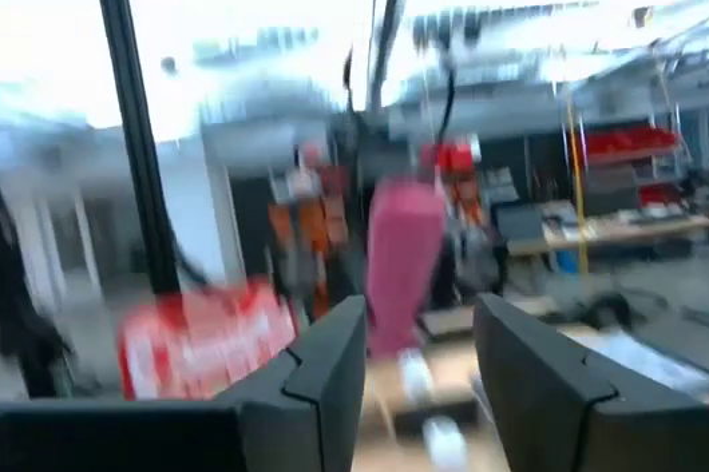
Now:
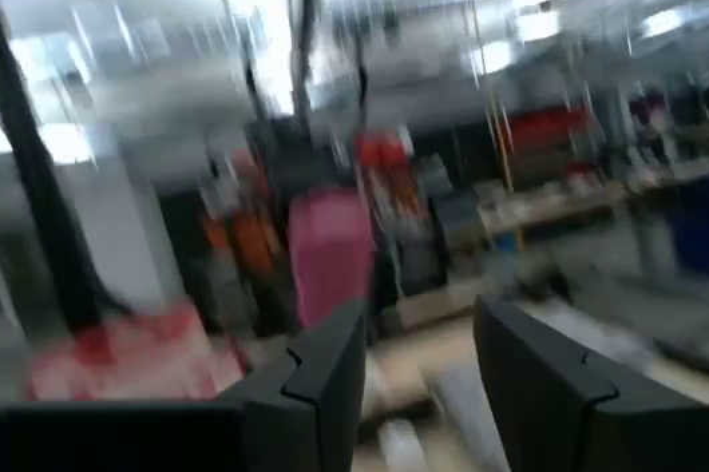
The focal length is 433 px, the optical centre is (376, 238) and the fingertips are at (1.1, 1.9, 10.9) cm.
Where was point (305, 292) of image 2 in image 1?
[373, 278]
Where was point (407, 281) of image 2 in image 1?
[464, 286]
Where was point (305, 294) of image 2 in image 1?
[372, 280]
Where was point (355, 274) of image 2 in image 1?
[422, 268]
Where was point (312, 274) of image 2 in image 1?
[385, 262]
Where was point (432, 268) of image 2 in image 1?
[490, 277]
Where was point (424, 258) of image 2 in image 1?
[483, 266]
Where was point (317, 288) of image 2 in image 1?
[383, 275]
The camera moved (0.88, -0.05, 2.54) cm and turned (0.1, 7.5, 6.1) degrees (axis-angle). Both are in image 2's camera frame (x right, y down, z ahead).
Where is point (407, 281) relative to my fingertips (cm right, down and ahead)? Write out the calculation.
Match in image 1: (464, 286)
Lens distortion: small
With the camera's turn undone = (464, 286) rotated by (-0.1, -7.5, -6.1) degrees = (411, 279)
Parallax in x = 411 - 407 = 4 px, too small to triangulate
Estimated depth: about 30.8 cm
Right of the camera = (x - centre x) * depth / focal length = (407 - 376) * 30.8 / 433 = 2.2 cm
Down from the camera = (y - centre y) * depth / focal length = (281 - 238) * 30.8 / 433 = 3.1 cm
Offset = (right, down, depth) - fingertips = (2.2, 3.1, 30.8) - (1.1, 1.9, 10.9) = (1.1, 1.2, 19.9) cm
Between the fingers? no
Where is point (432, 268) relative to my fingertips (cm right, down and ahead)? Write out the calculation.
Match in image 1: (490, 277)
Lens distortion: small
With the camera's turn undone = (490, 277) rotated by (-0.1, -7.5, -6.1) degrees = (435, 268)
Parallax in x = 435 - 432 = 3 px, too small to triangulate
Estimated depth: about 31.8 cm
Right of the camera = (x - centre x) * depth / focal length = (432 - 376) * 31.8 / 433 = 4.1 cm
Down from the camera = (y - centre y) * depth / focal length = (268 - 238) * 31.8 / 433 = 2.2 cm
Offset = (right, down, depth) - fingertips = (4.1, 2.2, 31.8) - (1.1, 1.9, 10.9) = (3.0, 0.3, 20.9) cm
Between the fingers? no
